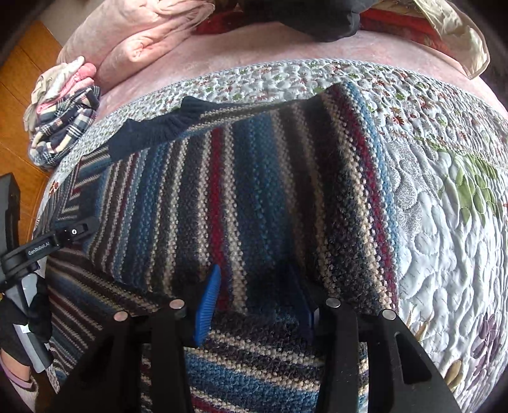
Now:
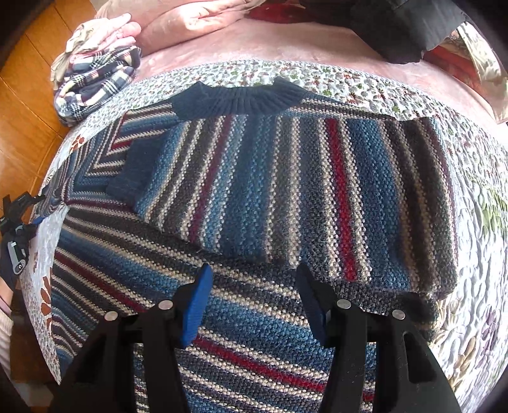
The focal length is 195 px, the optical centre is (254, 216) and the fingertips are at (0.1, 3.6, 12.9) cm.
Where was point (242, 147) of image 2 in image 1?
[140, 183]
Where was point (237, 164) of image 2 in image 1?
[136, 200]
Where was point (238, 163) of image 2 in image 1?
[137, 199]
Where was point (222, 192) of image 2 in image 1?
[126, 228]
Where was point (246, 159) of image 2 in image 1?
[141, 194]
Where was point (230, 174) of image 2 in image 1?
[131, 211]
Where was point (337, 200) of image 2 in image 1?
[209, 223]
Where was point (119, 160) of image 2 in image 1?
[76, 205]
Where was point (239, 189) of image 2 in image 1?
[136, 224]
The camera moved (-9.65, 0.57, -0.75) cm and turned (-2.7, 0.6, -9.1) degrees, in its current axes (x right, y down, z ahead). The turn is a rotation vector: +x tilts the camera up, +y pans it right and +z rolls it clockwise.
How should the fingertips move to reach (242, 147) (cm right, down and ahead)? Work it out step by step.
Match in image 1: (140, 183)
Lens distortion: too large to triangulate
Depth ≈ 17.4 cm
Right of the camera ≈ -1.1 cm
Down from the camera ≈ -6.4 cm
From the fingertips = (right, down, depth) - fingertips = (-1.1, -6.4, 17.4) - (0.1, 3.6, 12.9) = (-1.2, -10.0, 4.5) cm
Between the fingers? no
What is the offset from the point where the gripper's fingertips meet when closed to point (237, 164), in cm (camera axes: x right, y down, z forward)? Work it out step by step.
Match in image 1: (136, 200)
Lens distortion: too large to triangulate
Depth ≈ 16.9 cm
Right of the camera = (x - centre x) · depth / focal length = (237 - 254) · 16.9 / 195 = -1.5 cm
Down from the camera = (y - centre y) · depth / focal length = (164 - 216) · 16.9 / 195 = -4.5 cm
From the fingertips = (right, down, depth) - fingertips = (-1.5, -4.5, 16.9) - (0.1, 3.6, 12.9) = (-1.6, -8.1, 4.0) cm
Between the fingers? no
